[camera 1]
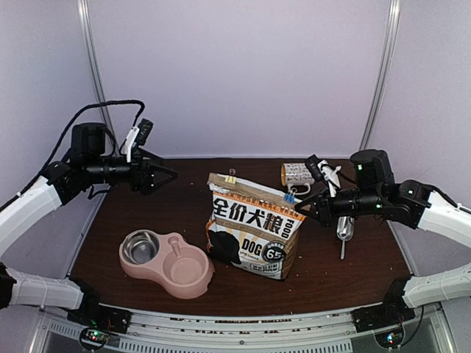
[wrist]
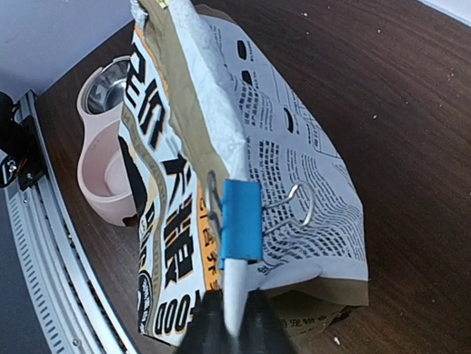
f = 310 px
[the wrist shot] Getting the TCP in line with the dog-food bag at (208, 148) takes 0.01 m to the left and 0.04 m up.
